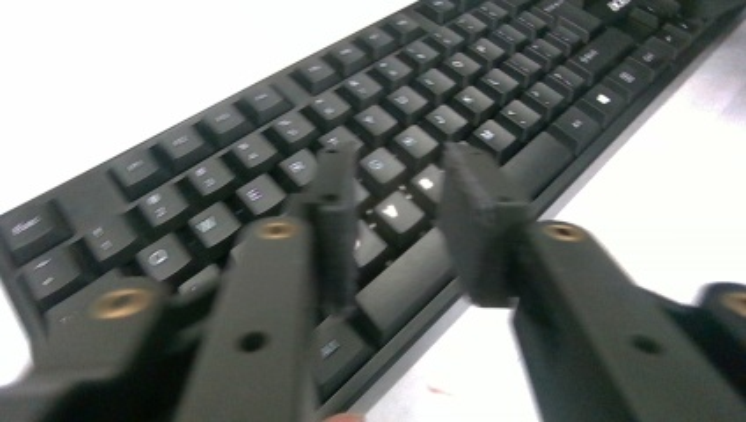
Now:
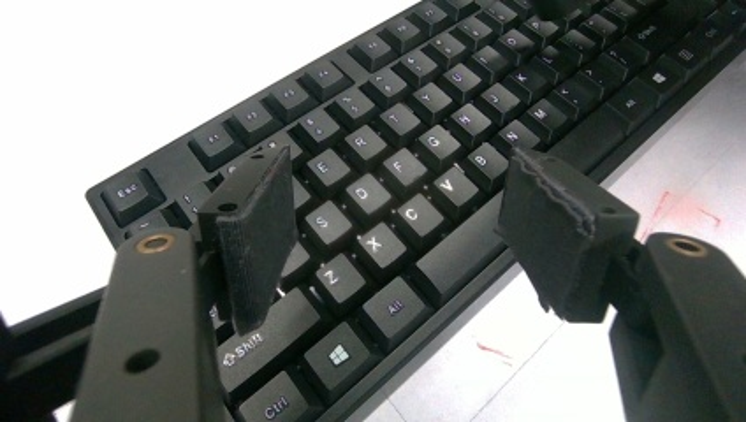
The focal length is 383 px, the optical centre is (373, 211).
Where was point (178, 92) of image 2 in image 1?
[107, 119]
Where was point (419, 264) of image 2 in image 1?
[359, 297]
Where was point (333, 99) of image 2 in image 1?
[270, 123]
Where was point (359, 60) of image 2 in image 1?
[301, 83]
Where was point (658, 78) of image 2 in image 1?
[603, 99]
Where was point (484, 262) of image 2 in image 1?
[431, 293]
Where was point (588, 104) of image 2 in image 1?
[535, 125]
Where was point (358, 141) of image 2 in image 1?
[293, 166]
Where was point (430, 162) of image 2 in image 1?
[371, 187]
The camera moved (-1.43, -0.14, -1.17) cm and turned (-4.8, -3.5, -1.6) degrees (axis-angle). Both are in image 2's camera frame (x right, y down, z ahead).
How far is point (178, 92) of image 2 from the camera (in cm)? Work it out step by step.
Same point in image 1: (107, 119)
Lens distortion: small
Without the rotation = (107, 119) rotated by (4.8, 3.5, 1.6) degrees = (137, 82)
Shift in x = 137 - 178 = -41 px
Pixels from centre = 137 - 373 = -236 px
Depth = (focal length * move right - pixels from centre * move ahead) / shift = (383 * (-1.43) - (-236) * (-1.17)) / (-41) = (-547.69 - 276.12) / (-41) = -823.81 / (-41) = 20.1 cm
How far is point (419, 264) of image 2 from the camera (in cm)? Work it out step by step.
Same point in image 1: (359, 297)
Lens distortion: small
Without the rotation = (359, 297) rotated by (4.8, 3.5, 1.6) degrees = (381, 264)
Shift in x = 381 - 419 = -38 px
Pixels from centre = 381 - 373 = 8 px
Depth = (focal length * move right - pixels from centre * move ahead) / shift = (383 * (-1.43) - 8 * (-1.17)) / (-38) = (-547.69 - (-9.36)) / (-38) = -538.33 / (-38) = 14.2 cm
